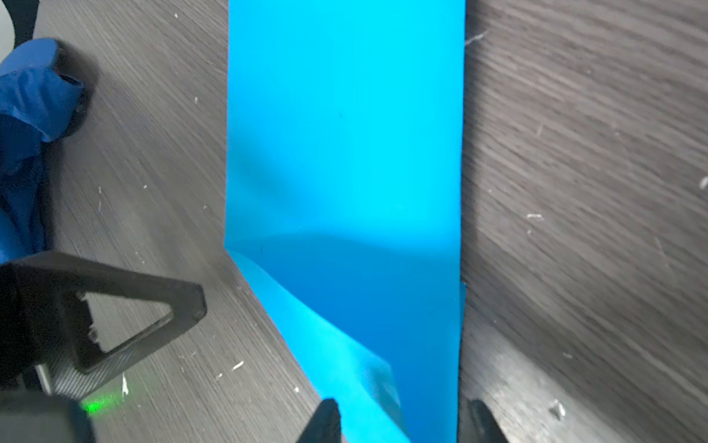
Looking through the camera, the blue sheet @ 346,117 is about 149 mm away.
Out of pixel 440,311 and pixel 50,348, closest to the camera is pixel 440,311.
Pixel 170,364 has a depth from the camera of 249 mm.
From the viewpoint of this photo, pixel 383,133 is 140 mm away.
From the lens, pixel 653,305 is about 93 mm away.
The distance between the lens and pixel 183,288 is 197 mm.
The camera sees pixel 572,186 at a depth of 104 mm.
